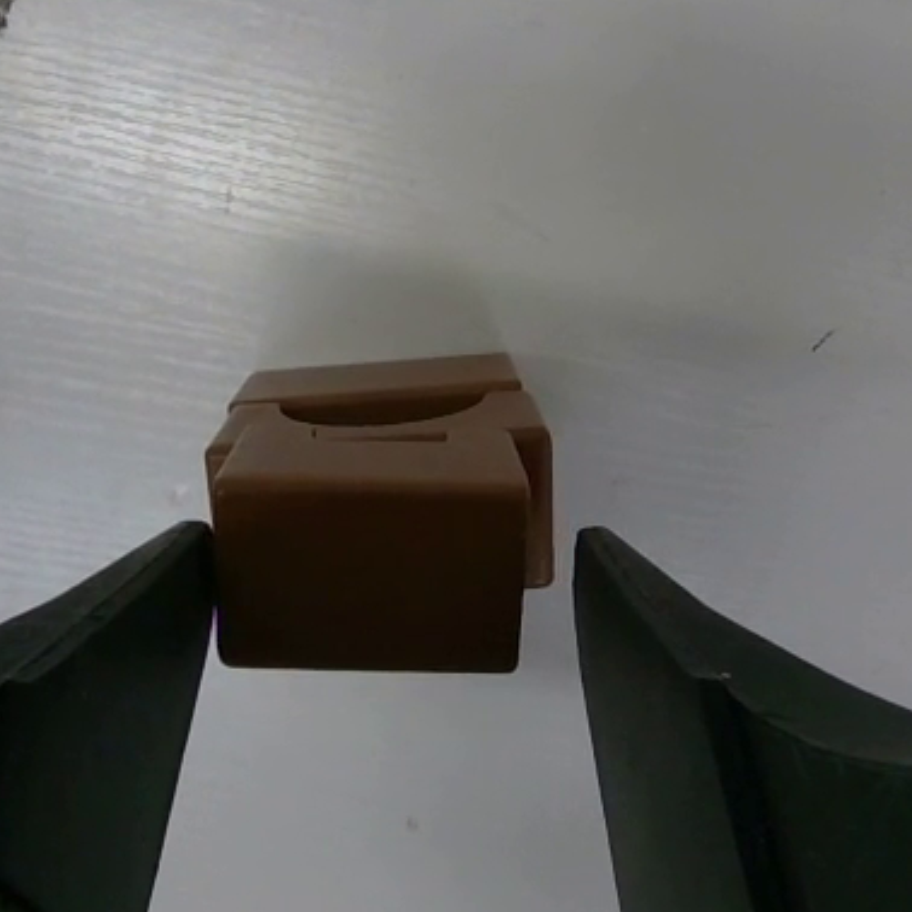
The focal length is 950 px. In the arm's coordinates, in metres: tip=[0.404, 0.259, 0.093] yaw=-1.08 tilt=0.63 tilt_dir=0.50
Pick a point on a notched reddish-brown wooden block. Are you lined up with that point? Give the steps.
Notched reddish-brown wooden block: pixel (382, 490)
Going straight down, the gripper lands at: (389, 546)
Offset right in the image ≈ -0.001 m
Offset up in the image ≈ 0.014 m
Image right, in the arm's axes = (cos(yaw), sin(yaw)) = (cos(-1.08), sin(-1.08)) = (0.471, -0.882)
Image up, in the arm's axes = (-sin(yaw), cos(yaw)) = (0.882, 0.471)
Move = offset right * image right + offset up * image up = -0.001 * (0.471, -0.882) + 0.014 * (0.882, 0.471) = (0.012, 0.007) m
New position = tip + move = (0.404, 0.259) + (0.012, 0.007) = (0.416, 0.266) m
Distance to move = sqrt(0.012^2 + 0.007^2) = 0.014 m
Lined up (within 0.02 m)? 0.014 < 0.02, so yes
